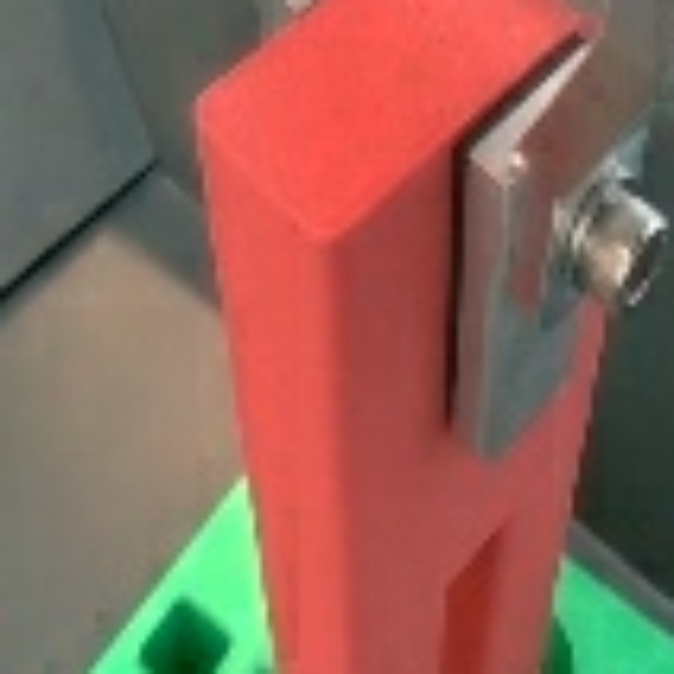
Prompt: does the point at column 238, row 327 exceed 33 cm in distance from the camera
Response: No.

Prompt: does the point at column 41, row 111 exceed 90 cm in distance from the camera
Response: No.

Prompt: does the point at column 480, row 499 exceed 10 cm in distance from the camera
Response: Yes.

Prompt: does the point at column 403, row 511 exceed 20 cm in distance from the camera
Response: No.

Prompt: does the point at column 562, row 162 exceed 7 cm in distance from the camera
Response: Yes.

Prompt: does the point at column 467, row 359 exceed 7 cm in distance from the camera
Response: Yes.

